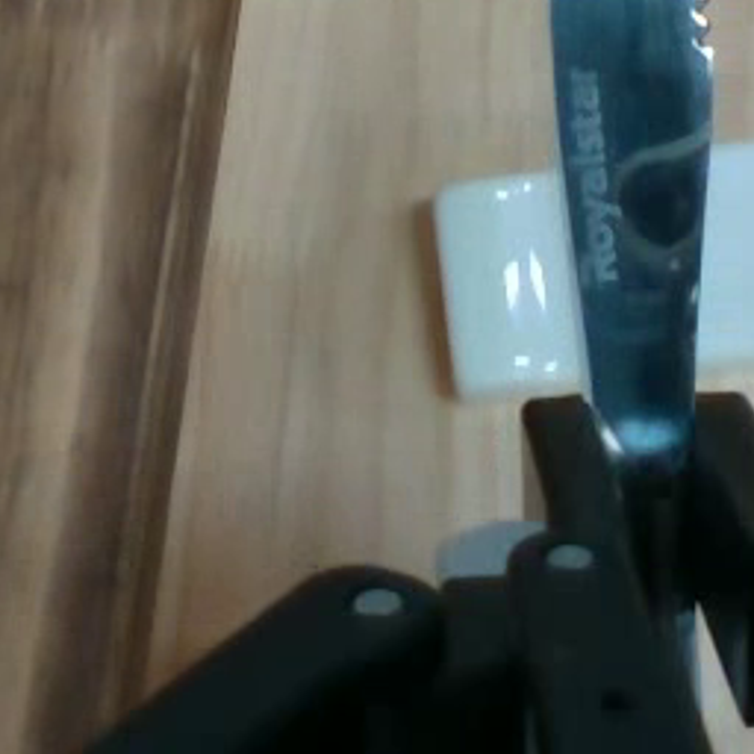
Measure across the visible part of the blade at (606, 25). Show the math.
Real span: about 1.5 cm
Opposite edges: (551, 30), (701, 19)
Span in pixels = sqrt((701 - 551)^2 + (30 - 19)^2) = 150 px
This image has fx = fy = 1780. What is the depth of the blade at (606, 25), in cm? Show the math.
Distance = focal length * real span / span in pixels = 1780 * 1.5 / 150 = 17.8 cm
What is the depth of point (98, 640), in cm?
25.4
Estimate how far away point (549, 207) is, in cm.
34.0
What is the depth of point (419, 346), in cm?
36.0
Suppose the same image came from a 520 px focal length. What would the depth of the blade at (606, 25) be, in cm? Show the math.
Distance = focal length * real span / span in pixels = 520 * 1.5 / 150 = 5.2 cm
